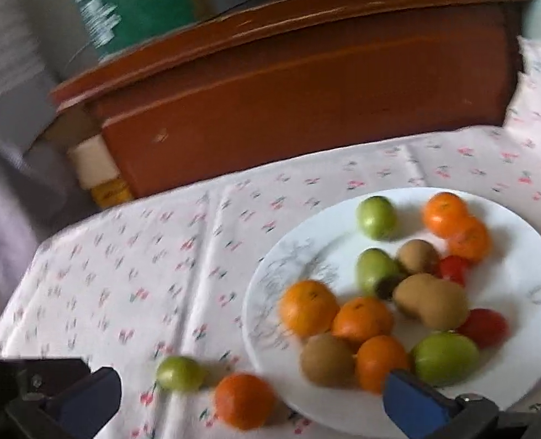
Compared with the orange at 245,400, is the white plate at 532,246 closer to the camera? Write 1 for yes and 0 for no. 0
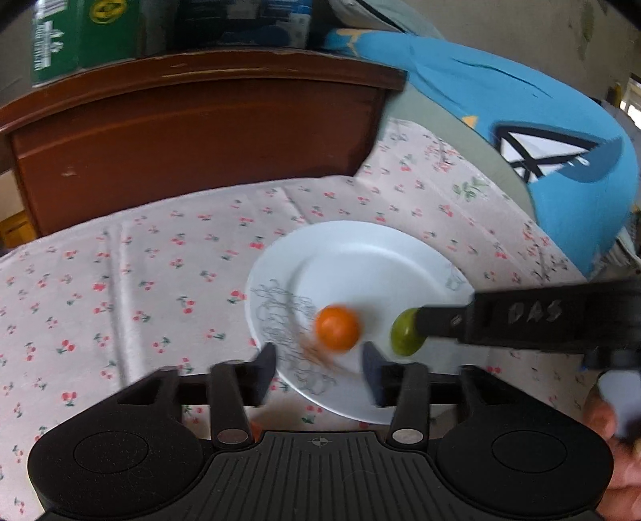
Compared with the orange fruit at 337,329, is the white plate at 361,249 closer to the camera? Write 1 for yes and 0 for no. 0
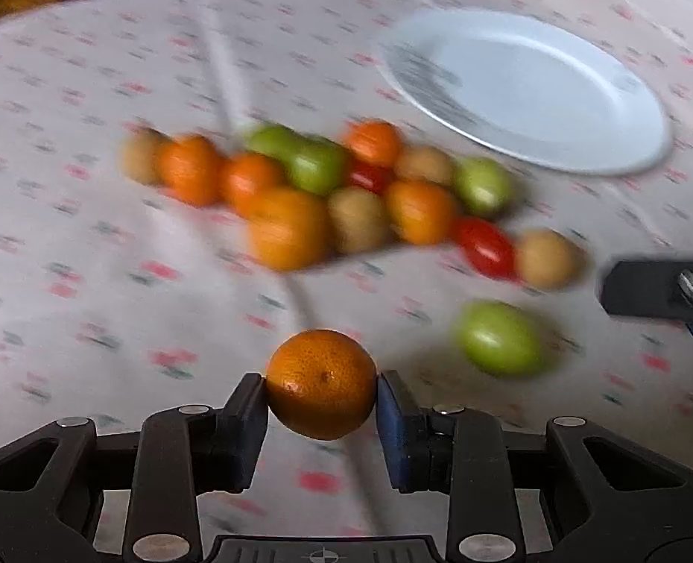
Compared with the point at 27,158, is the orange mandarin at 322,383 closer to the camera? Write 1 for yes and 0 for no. 1
